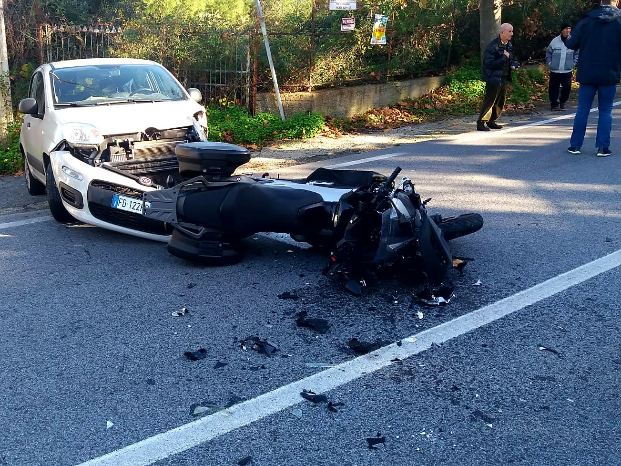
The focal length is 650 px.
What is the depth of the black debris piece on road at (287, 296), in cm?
472.7
